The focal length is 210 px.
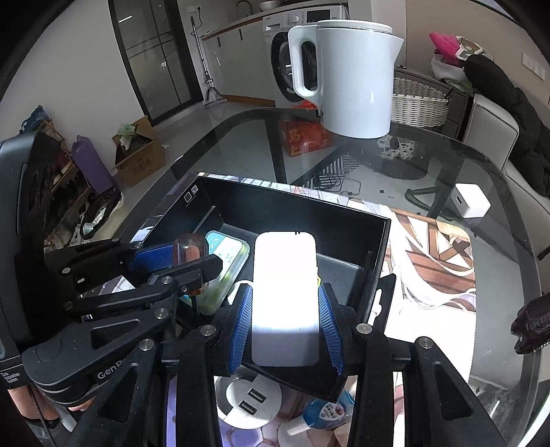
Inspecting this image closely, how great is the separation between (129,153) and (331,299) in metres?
1.482

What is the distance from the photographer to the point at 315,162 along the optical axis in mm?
301

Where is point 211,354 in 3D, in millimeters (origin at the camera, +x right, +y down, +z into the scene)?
(-27, 43, 67)

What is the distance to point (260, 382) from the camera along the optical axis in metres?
0.129

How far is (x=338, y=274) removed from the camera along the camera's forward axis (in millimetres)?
185

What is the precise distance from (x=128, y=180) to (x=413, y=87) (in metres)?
1.798

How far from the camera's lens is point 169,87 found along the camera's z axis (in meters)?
1.590

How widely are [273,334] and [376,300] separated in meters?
0.107

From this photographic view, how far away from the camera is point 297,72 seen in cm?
31.5

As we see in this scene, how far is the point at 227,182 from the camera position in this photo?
6.90 inches

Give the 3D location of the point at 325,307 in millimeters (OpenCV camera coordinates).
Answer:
(21, 35, 103)

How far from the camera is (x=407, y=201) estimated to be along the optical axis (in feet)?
0.770

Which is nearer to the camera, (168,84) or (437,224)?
(437,224)

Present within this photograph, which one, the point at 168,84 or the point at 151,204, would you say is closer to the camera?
the point at 151,204

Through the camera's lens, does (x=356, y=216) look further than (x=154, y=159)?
No

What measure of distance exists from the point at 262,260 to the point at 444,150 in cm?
41.9

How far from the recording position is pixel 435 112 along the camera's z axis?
22.77 inches

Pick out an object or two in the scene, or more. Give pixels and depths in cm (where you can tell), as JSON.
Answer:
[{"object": "green-labelled case", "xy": [229, 254], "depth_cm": 19.2}, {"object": "round USB hub", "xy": [248, 402], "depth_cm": 11.8}, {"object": "white kettle", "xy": [350, 76], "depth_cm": 25.1}, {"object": "white charger", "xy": [469, 199]}, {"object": "white power bank", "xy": [285, 292], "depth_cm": 11.9}]
